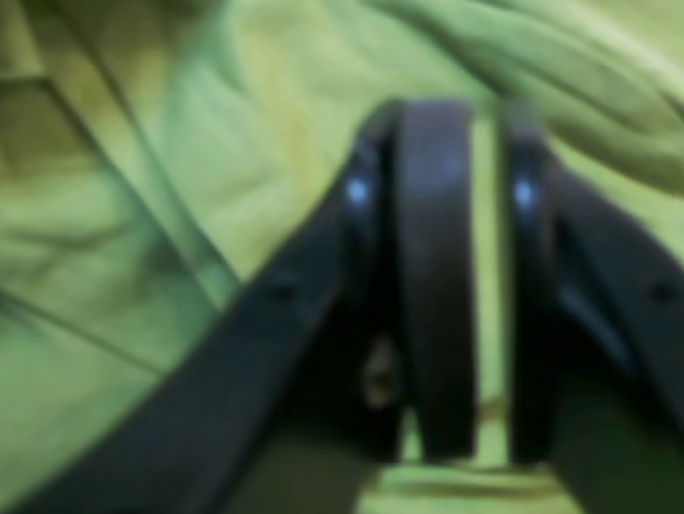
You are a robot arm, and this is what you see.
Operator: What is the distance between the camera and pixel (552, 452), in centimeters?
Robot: 9.8 centimeters.
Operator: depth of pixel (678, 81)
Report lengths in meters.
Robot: Somewhere near 0.188 meters.
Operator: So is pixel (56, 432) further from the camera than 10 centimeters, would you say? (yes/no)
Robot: yes
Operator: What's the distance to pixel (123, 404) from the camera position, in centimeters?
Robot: Roughly 18.8 centimeters from the viewpoint.
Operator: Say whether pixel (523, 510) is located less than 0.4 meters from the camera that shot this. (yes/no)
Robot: yes
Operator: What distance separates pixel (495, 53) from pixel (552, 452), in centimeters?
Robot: It comes to 11.6 centimeters.
